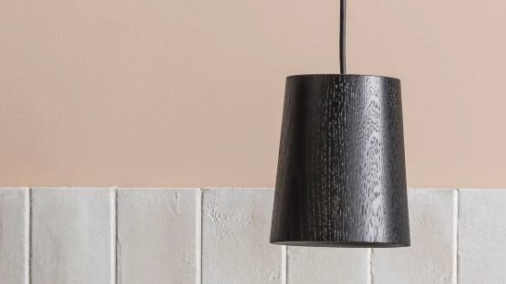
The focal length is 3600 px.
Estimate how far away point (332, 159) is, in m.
2.42
